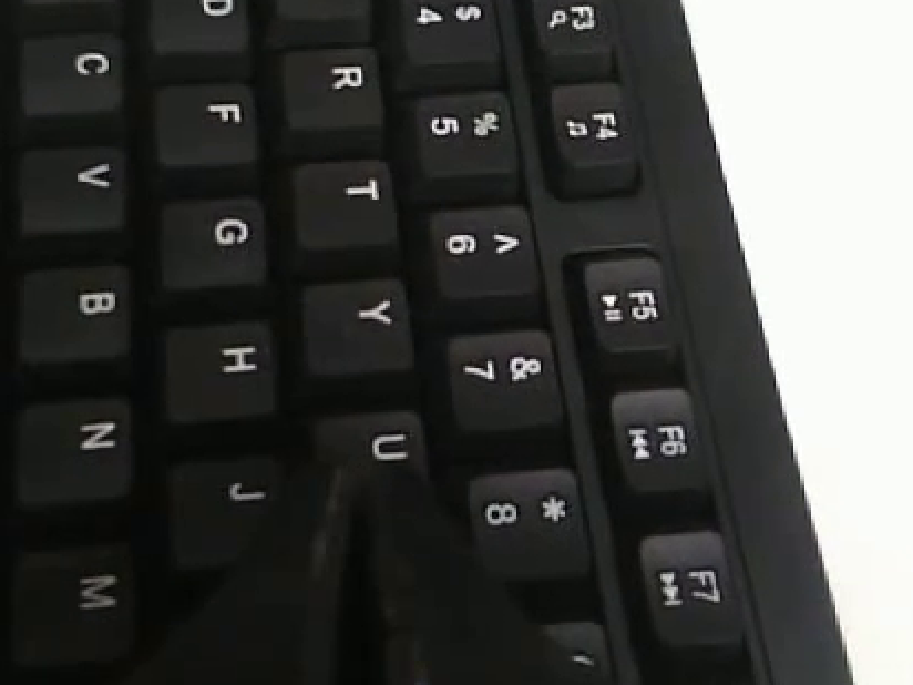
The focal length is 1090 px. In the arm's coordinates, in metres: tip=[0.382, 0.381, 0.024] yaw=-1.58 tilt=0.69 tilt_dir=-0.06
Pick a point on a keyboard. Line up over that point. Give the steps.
Keyboard: pixel (202, 151)
Going straight down, the gripper lands at: (345, 611)
Gap right in the picture ≈ -0.021 m
Gap up in the picture ≈ 0.064 m
Picture right, in the arm's axes = (cos(yaw), sin(yaw)) = (cos(-1.58), sin(-1.58)) = (-0.009, -1.000)
Picture up, in the arm's axes = (-sin(yaw), cos(yaw)) = (1.000, -0.009)
Move = gap right * picture right + gap up * picture up = -0.021 * (-0.009, -1.000) + 0.064 * (1.000, -0.009) = (0.064, 0.020) m
New position = tip + move = (0.382, 0.381) + (0.064, 0.020) = (0.446, 0.401) m
Distance to move = sqrt(0.064^2 + 0.020^2) = 0.067 m
Already lined up (within 0.02 m)? 0.067 >= 0.02, so no
